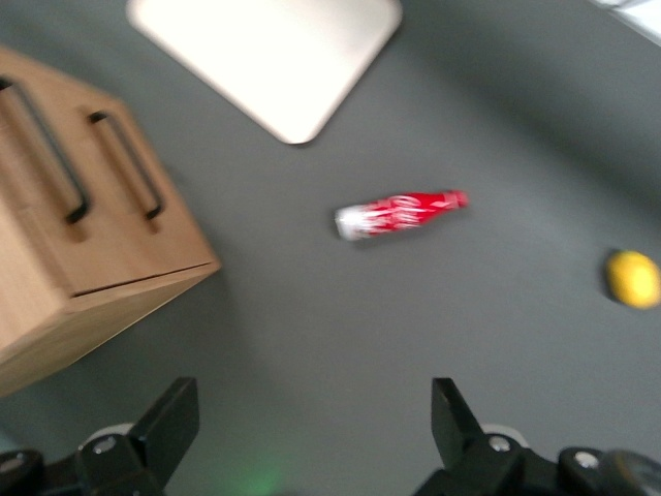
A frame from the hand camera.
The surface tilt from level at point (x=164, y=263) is 89 degrees.
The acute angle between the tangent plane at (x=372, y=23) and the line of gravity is 90 degrees.
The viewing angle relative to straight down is 9 degrees.
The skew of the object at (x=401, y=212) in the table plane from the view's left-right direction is 13 degrees.
